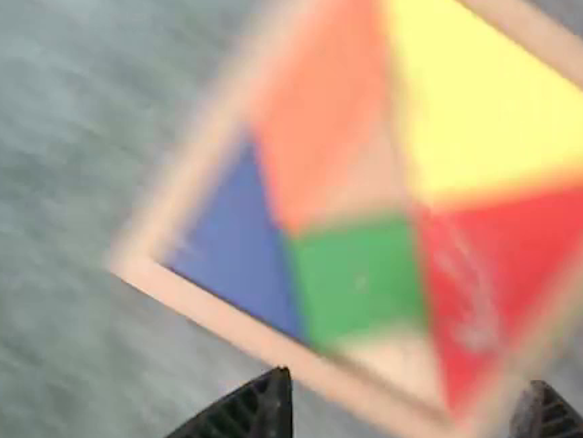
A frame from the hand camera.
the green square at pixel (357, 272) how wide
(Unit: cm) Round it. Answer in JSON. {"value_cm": 4}
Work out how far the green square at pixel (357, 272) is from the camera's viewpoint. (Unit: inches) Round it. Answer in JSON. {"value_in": 7}
